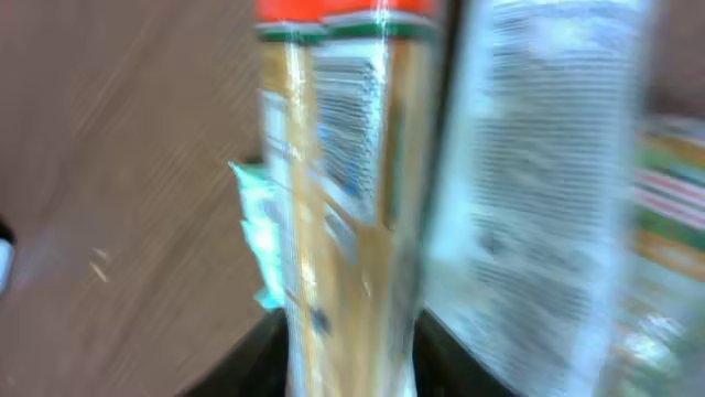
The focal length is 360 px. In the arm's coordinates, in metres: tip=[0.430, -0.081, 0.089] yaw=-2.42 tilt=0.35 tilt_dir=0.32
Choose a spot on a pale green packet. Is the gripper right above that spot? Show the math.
Pale green packet: pixel (258, 197)
Spot straight below the gripper: (410, 215)
Error right in the picture ≈ -0.074 m
Error up in the picture ≈ 0.007 m
Picture right, in the arm's axes = (cos(yaw), sin(yaw)) = (cos(-2.42), sin(-2.42)) = (-0.751, -0.661)
Picture up, in the arm's axes = (-sin(yaw), cos(yaw)) = (0.661, -0.751)
Move = error right × picture right + error up × picture up = -0.074 × (-0.751, -0.661) + 0.007 × (0.661, -0.751) = (0.060, 0.044) m
Goal = tip + move = (0.430, -0.081) + (0.060, 0.044) = (0.490, -0.037) m
Distance to move = √(0.060² + 0.044²) = 0.074 m
Lined up (within 0.02 m)? 0.074 ≥ 0.02, so no
